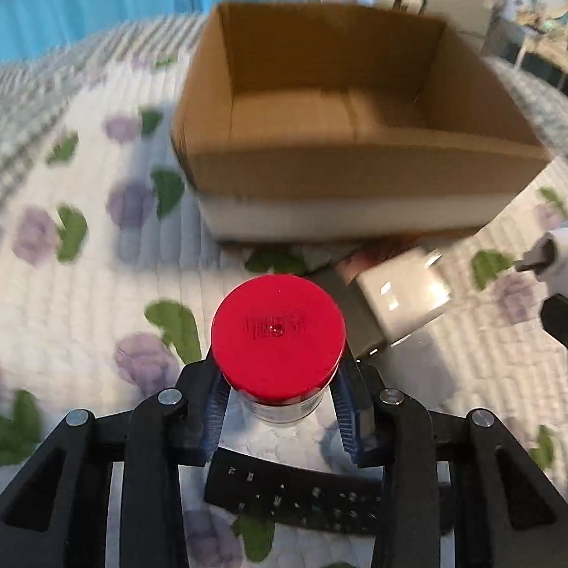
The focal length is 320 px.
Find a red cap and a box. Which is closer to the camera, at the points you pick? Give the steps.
Red cap: at (278, 331), depth ≈ 7.4 cm
Box: at (320, 121), depth ≈ 28.1 cm
Compare the depths: 7.4 < 28.1
Closer: red cap
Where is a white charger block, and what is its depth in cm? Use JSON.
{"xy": [405, 290], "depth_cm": 19.1}
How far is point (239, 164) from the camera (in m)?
0.15
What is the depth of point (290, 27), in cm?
22.7
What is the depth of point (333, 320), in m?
0.07
